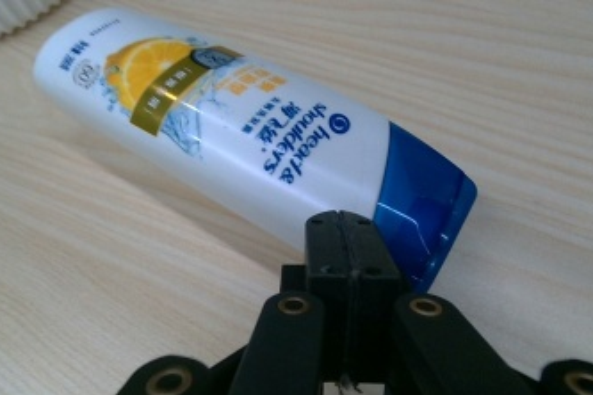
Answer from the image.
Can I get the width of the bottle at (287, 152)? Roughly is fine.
Just about 5 cm.
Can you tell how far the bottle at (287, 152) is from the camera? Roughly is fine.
It's roughly 12 cm from the lens.
